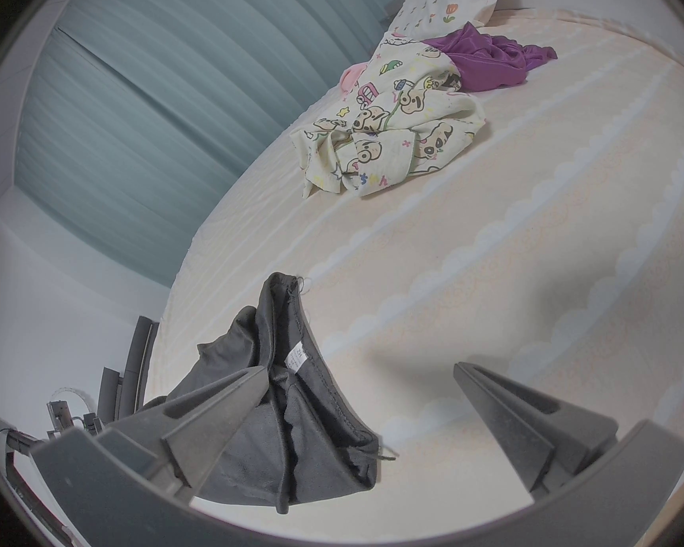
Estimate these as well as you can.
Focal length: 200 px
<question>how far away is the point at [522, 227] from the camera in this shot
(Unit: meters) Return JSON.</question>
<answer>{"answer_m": 0.105}</answer>
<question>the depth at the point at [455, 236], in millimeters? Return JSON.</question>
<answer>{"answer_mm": 136}</answer>
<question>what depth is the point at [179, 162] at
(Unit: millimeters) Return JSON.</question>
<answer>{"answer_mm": 1178}</answer>
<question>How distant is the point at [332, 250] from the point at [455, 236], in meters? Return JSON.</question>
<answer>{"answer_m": 0.122}</answer>
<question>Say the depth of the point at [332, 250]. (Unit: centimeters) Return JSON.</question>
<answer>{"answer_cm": 21.6}</answer>
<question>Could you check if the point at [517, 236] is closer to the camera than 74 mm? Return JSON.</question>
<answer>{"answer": false}</answer>
